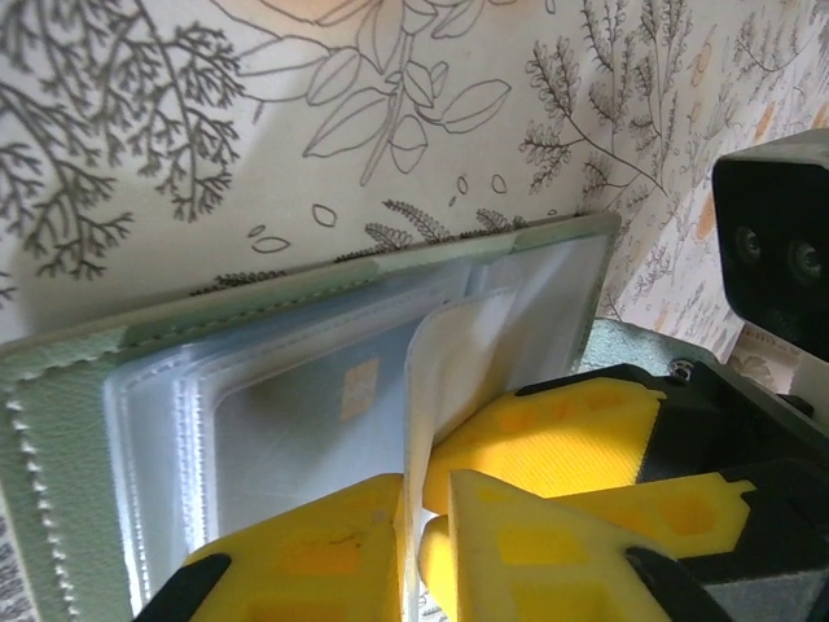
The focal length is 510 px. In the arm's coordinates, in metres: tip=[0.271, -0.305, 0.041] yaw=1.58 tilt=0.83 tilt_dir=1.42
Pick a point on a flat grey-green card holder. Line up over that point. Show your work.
Flat grey-green card holder: pixel (58, 403)
Where the gripper would land: (364, 448)
Gap right in the image ~ -0.042 m
Gap up in the image ~ 0.039 m
Image right, in the arm's axes = (cos(yaw), sin(yaw)) = (cos(1.58), sin(1.58)) = (-0.009, 1.000)
Image up, in the arm's axes = (-sin(yaw), cos(yaw)) = (-1.000, -0.009)
Move = gap right * image right + gap up * image up = -0.042 * (-0.009, 1.000) + 0.039 * (-1.000, -0.009) = (-0.039, -0.042) m
Goal = tip + move = (0.271, -0.305) + (-0.039, -0.042) = (0.232, -0.347) m
Distance to move = sqrt((-0.039)**2 + (-0.042)**2) = 0.057 m
Lined up before the move (within 0.02 m)? 0.057 >= 0.02, so no
